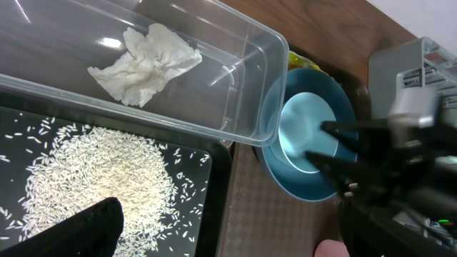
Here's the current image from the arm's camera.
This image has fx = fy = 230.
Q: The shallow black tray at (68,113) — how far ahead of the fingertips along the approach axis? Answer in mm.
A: 158 mm
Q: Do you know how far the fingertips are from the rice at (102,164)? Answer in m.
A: 0.216 m
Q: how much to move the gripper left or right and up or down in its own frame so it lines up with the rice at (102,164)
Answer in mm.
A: Left by 143 mm / down by 77 mm
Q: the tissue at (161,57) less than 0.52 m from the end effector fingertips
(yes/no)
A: Yes
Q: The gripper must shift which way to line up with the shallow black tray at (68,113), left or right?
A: Left
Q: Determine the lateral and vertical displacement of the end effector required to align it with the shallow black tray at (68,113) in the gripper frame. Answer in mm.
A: Left by 173 mm / down by 21 mm
